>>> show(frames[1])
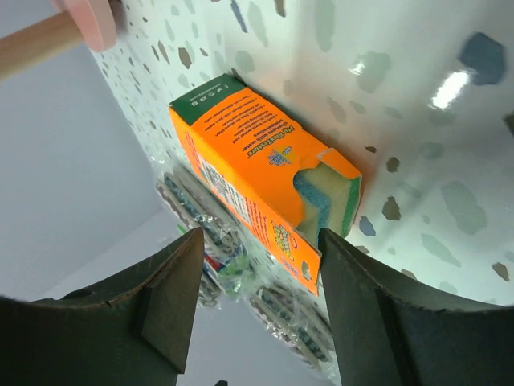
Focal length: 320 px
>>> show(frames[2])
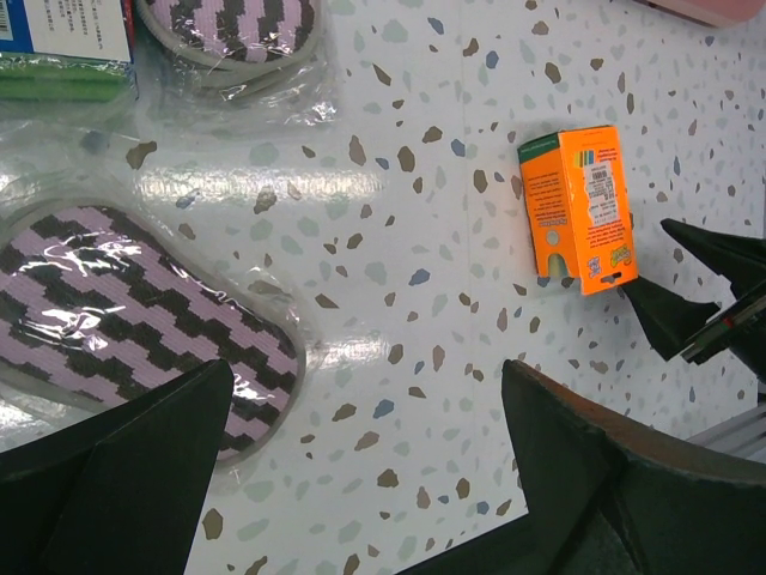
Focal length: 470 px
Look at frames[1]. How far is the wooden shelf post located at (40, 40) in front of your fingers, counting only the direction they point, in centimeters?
23.2 cm
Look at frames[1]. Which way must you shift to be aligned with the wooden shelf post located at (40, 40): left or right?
left
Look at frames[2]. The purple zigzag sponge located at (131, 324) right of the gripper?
no
